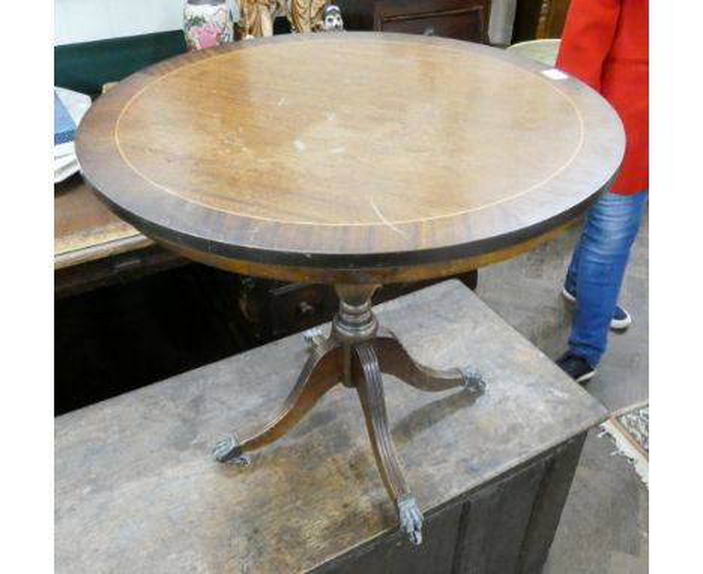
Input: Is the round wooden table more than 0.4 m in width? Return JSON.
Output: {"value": true}
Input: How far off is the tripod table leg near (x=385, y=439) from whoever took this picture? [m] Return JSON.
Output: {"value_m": 1.5}
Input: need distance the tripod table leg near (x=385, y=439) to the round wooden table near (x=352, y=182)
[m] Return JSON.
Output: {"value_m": 0.4}
